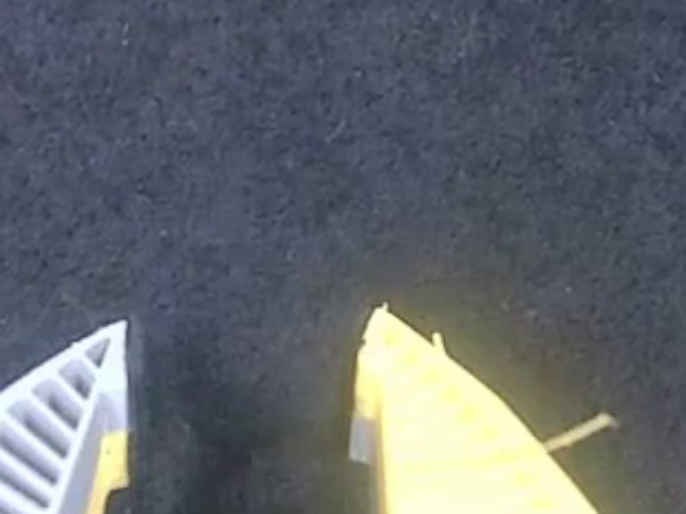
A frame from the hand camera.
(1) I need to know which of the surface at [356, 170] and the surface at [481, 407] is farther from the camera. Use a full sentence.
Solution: Between the surface at [356, 170] and the surface at [481, 407], the one lying at greater depth is the surface at [356, 170].
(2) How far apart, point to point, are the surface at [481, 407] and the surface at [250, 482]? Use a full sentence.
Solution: The surface at [481, 407] and the surface at [250, 482] are 5.0 cm apart.
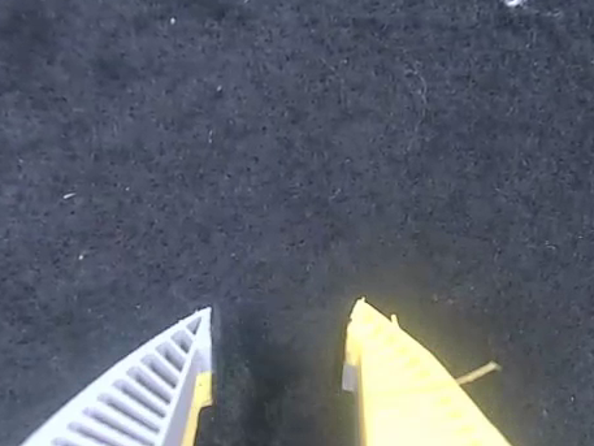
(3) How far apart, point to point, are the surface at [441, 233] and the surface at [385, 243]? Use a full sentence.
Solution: The surface at [441, 233] and the surface at [385, 243] are 1.7 cm apart.
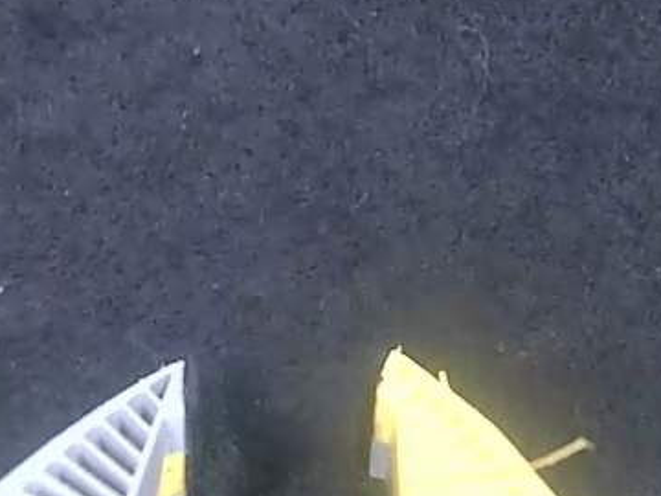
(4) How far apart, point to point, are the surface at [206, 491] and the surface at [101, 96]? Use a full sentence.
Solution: The surface at [206, 491] and the surface at [101, 96] are 7.3 cm apart.
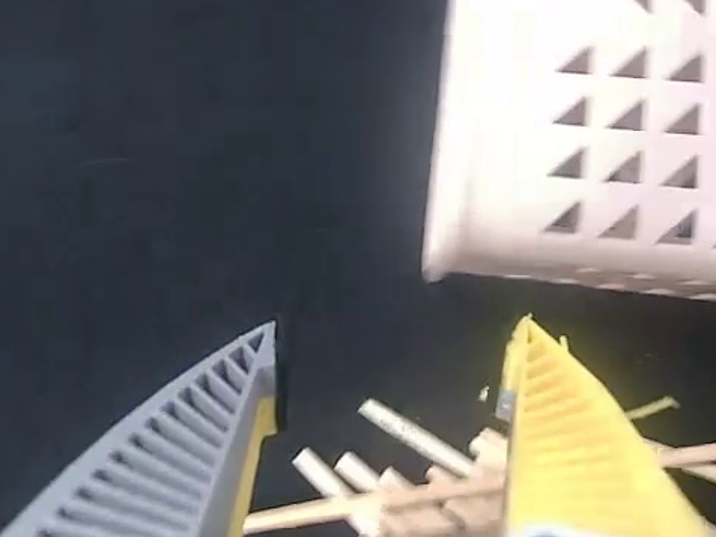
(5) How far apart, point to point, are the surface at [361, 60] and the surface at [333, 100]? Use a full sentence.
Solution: The surface at [361, 60] and the surface at [333, 100] are 1.9 cm apart.
